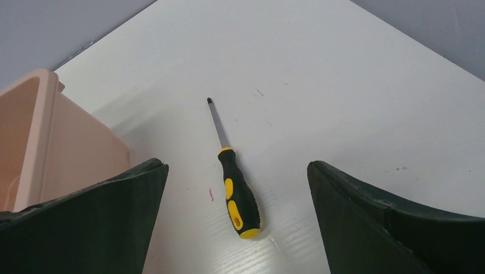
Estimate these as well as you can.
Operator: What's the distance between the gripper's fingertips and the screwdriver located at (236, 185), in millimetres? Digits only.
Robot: 94
